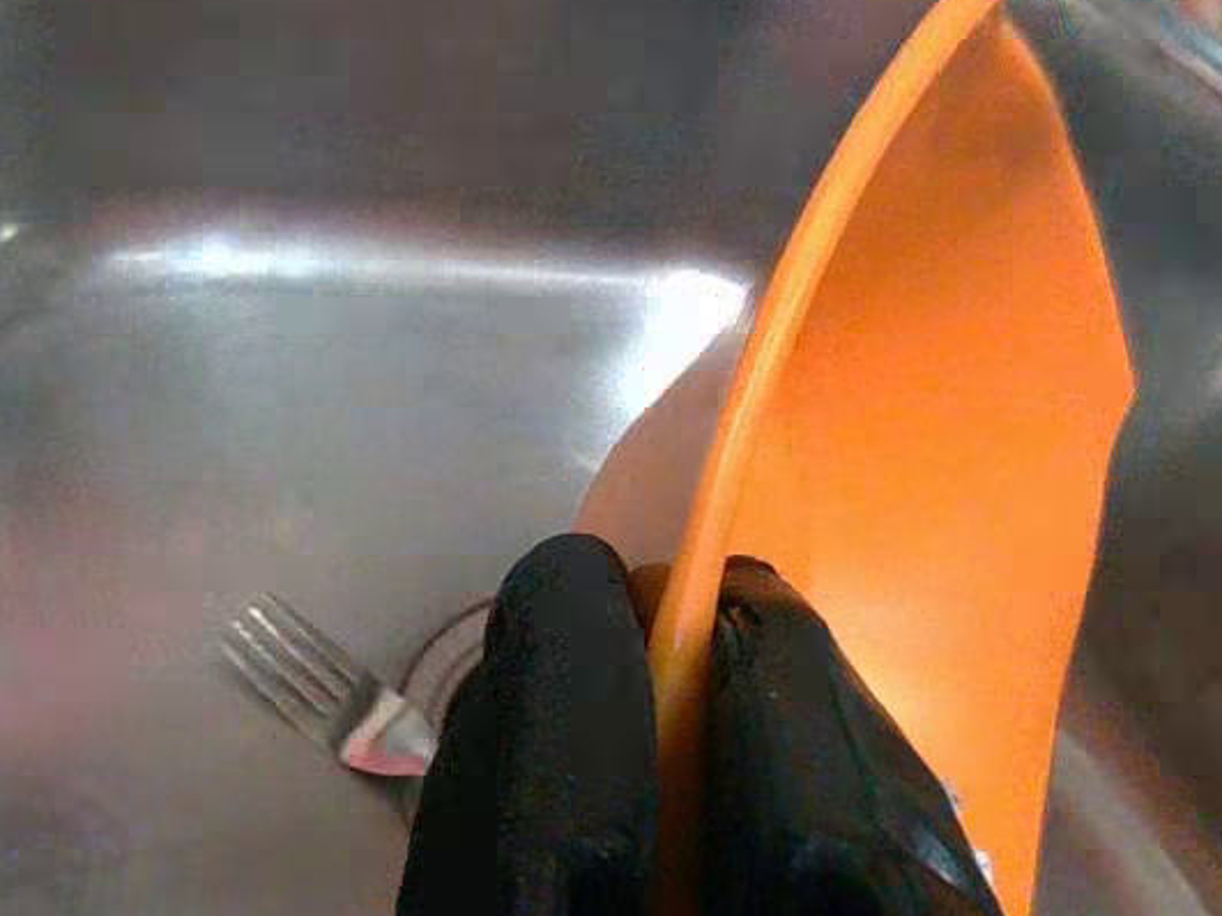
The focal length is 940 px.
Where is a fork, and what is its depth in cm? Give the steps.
Pixel: (318, 689)
Edges: (300, 730), (355, 662)
Size in the image = √((355 − 300)² + (730 − 662)²) = 87 px
Actual size ≈ 2.1 cm
Depth = focal length × actual size / size in the image = 940 × 2.1 / 87 = 22.7 cm
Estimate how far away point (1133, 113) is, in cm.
27.1
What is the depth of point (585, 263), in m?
0.332
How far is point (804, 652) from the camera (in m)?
0.072
